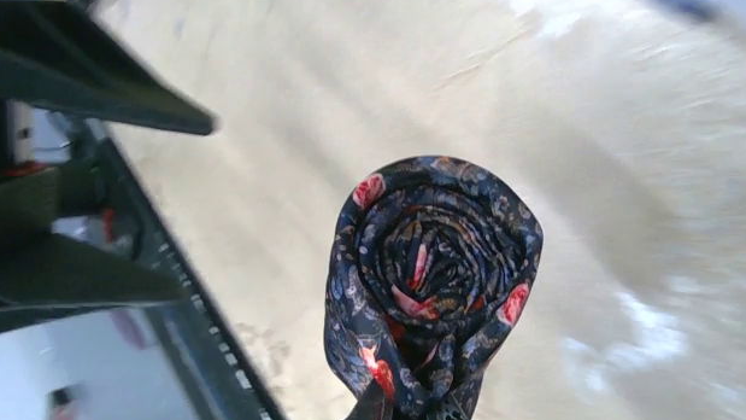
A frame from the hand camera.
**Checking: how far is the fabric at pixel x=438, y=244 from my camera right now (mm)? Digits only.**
137

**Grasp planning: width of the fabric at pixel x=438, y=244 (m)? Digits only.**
0.049

